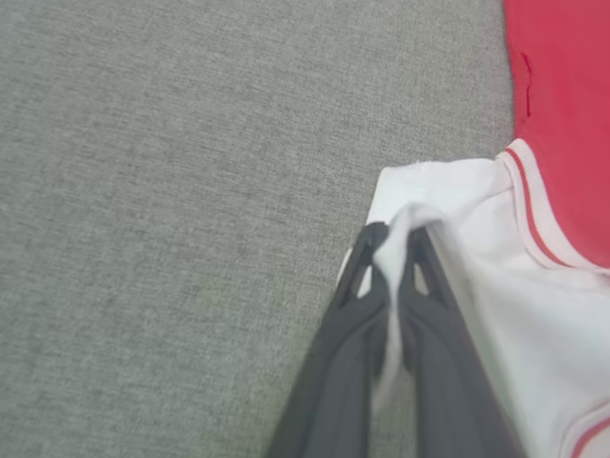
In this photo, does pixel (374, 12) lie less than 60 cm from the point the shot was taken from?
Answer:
Yep.
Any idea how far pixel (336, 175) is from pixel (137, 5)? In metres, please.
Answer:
0.118 m.
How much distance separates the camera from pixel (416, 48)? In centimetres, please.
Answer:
21.2 cm.
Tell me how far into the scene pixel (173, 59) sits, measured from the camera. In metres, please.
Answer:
0.197 m.
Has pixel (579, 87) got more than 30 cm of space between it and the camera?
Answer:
Nope.
